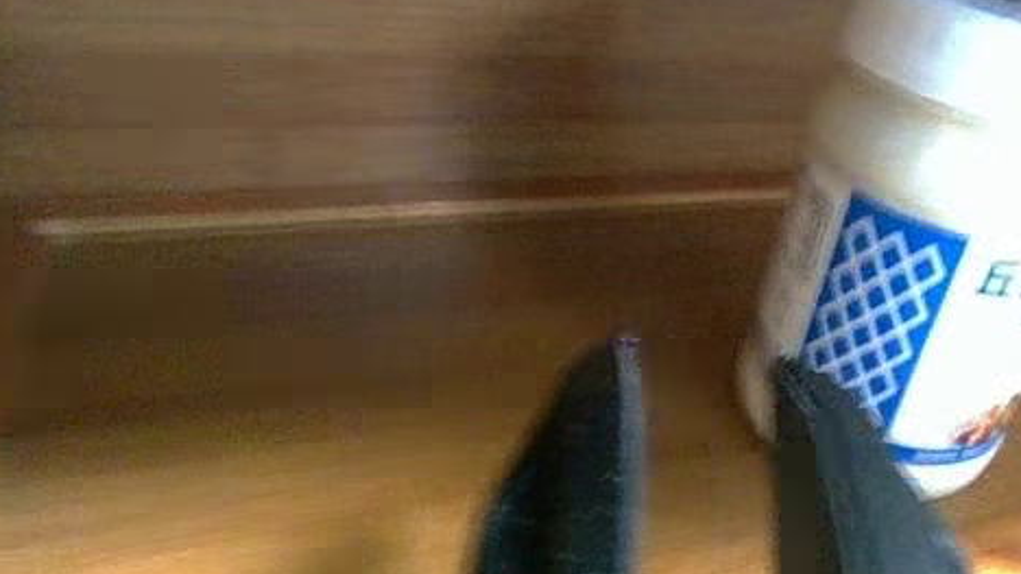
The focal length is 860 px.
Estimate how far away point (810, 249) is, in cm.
16.1
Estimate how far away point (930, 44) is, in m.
0.135
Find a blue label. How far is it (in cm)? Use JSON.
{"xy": [891, 269], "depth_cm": 14.8}
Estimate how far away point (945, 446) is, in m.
0.162
